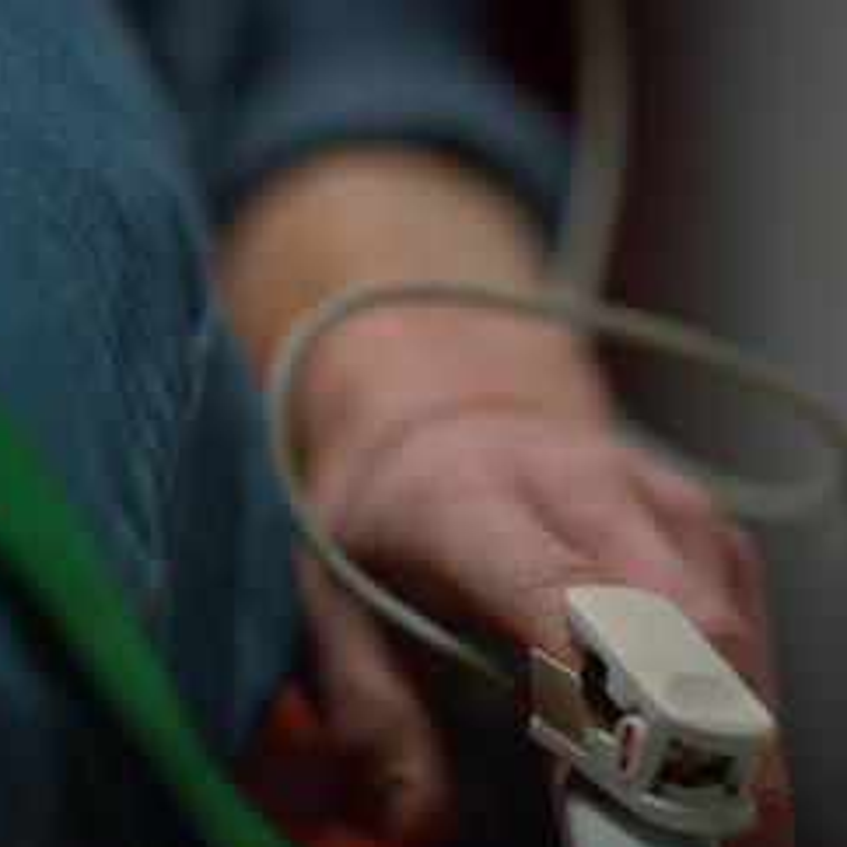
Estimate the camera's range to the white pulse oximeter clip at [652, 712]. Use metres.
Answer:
0.370 m from the camera.
